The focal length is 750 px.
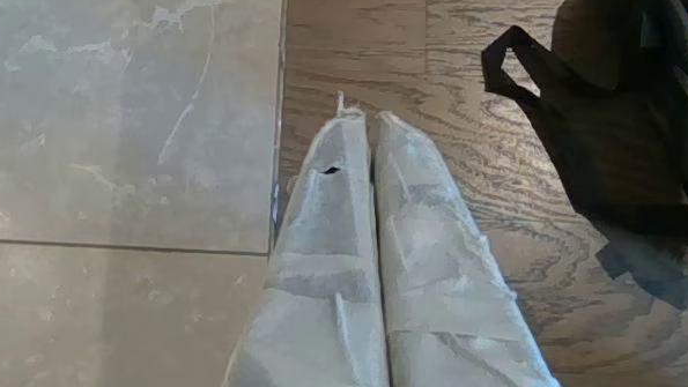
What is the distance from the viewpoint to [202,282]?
0.61 meters

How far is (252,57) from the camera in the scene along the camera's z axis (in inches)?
25.30

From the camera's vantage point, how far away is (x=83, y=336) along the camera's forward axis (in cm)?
60.0

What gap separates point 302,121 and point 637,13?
0.887ft

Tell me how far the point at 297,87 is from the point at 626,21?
27.4 centimetres

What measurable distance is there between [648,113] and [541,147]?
3.70 inches

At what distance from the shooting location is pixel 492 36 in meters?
0.66

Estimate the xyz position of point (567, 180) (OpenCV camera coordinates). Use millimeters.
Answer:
(184, -11, 640)

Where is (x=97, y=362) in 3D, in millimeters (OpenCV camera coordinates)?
(-197, 135, 598)

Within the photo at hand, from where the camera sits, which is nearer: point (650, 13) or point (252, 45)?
point (650, 13)

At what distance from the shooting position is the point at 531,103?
2.126ft

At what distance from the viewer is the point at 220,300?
61.0 centimetres

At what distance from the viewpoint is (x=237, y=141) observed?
24.85 inches

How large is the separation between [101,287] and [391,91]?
0.950 ft

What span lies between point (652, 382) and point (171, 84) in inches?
18.14

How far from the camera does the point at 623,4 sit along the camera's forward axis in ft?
2.02

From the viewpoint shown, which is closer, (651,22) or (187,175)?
(651,22)

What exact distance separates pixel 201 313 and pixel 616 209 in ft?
1.15

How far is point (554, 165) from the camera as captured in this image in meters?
0.64

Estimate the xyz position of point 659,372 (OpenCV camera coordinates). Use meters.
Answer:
(0.250, 0.142, 0.621)

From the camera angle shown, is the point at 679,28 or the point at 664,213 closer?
the point at 679,28
